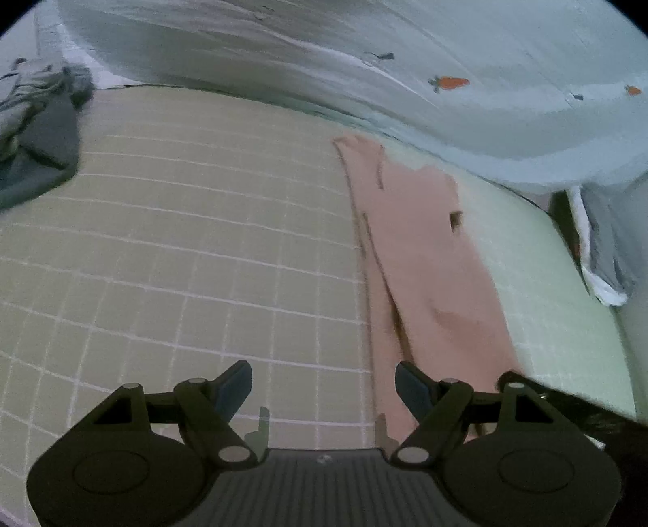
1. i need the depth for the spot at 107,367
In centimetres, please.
18.6 cm
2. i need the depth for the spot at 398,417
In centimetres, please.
23.7 cm
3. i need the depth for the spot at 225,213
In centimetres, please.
30.1 cm
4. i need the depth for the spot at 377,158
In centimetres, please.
46.2 cm
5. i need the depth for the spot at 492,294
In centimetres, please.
35.8 cm
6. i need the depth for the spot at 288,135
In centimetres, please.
42.4 cm
